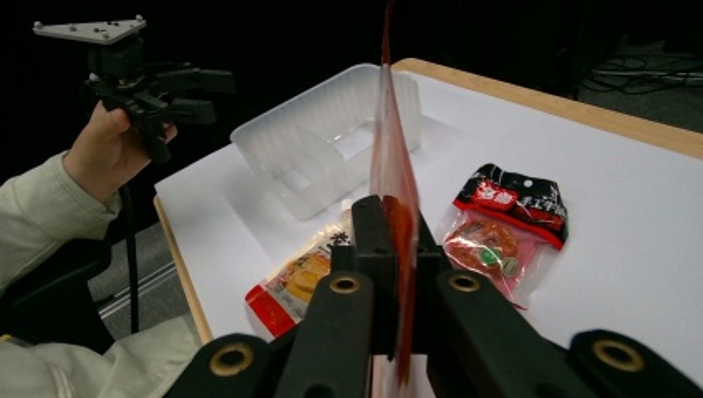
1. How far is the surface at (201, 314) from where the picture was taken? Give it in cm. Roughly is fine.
39 centimetres
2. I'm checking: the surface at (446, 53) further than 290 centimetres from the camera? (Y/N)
N
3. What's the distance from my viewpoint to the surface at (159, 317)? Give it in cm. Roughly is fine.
132 centimetres
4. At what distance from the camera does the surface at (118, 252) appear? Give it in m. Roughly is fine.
1.61 metres
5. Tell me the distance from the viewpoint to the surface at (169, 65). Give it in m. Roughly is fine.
0.42 metres
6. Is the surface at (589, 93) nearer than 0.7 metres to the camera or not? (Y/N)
N
